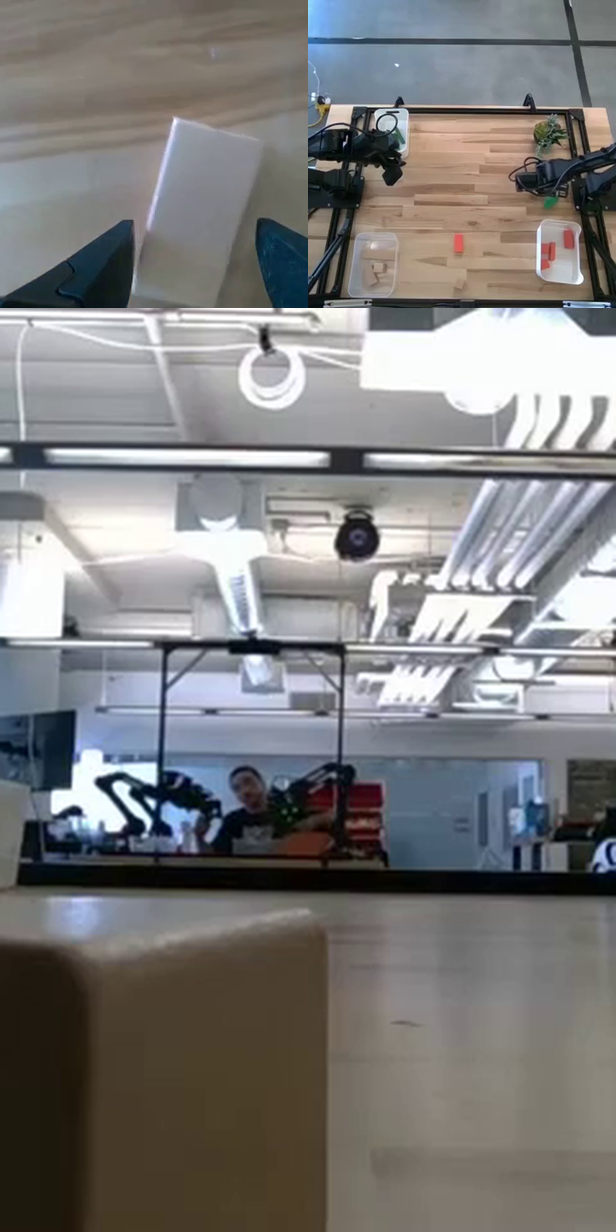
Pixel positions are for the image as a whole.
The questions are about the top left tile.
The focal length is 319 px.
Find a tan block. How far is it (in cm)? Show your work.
Pixel: (198, 212)
Opposite edges: (174, 303), (219, 129)
Apparent size = sqrt((219 - 174)^2 + (303 - 129)^2) = 180 px
True size ≈ 6.2 cm
Depth = focal length * true size / apparent size = 319 * 6.2 / 180 = 11.0 cm
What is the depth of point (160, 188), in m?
0.11
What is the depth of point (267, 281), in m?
0.10
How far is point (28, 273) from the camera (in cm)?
12.3
